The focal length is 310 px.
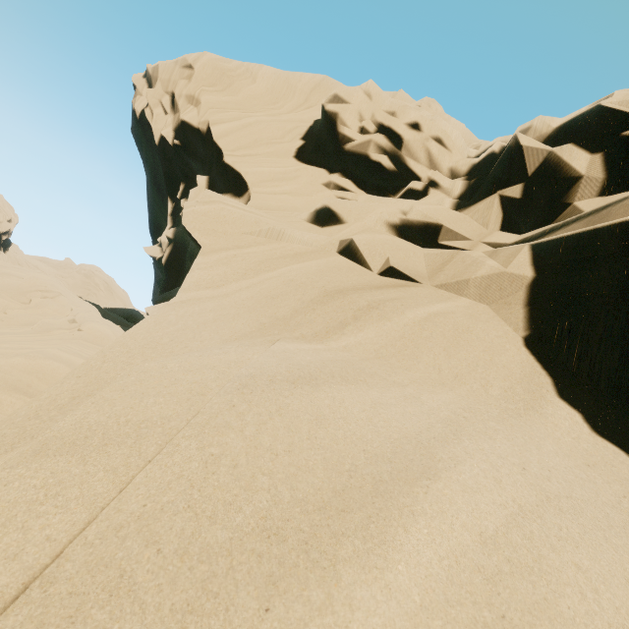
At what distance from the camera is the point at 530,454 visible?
4.76 ft

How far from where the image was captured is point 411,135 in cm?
862

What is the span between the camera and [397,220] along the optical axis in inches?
220

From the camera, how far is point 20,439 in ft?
5.01

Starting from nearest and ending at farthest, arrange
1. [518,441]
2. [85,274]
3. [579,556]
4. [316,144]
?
[579,556], [518,441], [316,144], [85,274]

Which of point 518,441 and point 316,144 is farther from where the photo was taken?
point 316,144

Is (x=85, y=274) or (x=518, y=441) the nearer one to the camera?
(x=518, y=441)

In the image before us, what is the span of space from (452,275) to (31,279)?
73.6 ft

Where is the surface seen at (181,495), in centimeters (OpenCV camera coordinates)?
(-37, 51, 88)

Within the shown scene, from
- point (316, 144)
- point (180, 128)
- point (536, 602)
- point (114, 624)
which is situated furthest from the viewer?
point (180, 128)

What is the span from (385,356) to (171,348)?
156 centimetres

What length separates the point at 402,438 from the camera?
4.51 feet

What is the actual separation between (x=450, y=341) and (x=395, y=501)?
5.27ft

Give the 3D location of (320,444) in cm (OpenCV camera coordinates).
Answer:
(2, 51, 122)

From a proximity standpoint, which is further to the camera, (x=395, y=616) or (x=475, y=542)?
(x=475, y=542)

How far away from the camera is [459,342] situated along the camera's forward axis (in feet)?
7.80

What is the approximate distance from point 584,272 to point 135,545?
318 cm

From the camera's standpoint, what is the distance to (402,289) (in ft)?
11.1

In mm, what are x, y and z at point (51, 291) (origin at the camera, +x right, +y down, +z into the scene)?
(-14655, -1287, 17531)

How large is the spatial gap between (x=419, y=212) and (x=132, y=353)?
4.77m

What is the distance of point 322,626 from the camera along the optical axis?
2.24ft

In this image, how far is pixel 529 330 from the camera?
7.95 feet

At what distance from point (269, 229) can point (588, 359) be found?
13.7 ft
